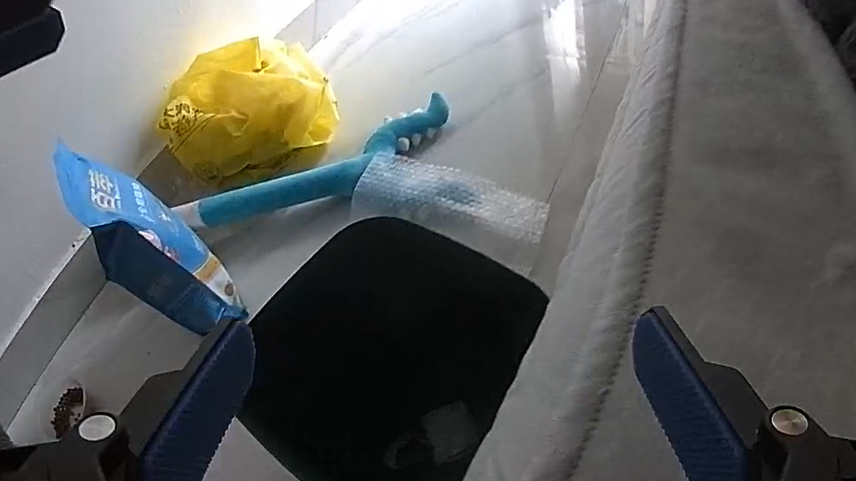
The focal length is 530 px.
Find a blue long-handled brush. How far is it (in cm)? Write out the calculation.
Location: (314, 182)
Edges: (209, 228), (446, 121)
Apparent span = sqrt((446 - 209)**2 + (228 - 121)**2) = 260 px
Real span ~ 45.5 cm
Depth = focal length * real span / apparent span = 530 * 45.5 / 260 = 92.8 cm
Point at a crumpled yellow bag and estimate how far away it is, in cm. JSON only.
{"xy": [249, 118], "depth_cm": 89.7}
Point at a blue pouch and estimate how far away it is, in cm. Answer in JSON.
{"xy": [150, 243], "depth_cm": 58.4}
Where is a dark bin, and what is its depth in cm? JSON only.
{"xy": [396, 364], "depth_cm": 58.8}
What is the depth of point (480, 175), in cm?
86.1
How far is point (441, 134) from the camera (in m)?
0.947
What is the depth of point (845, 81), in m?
0.233
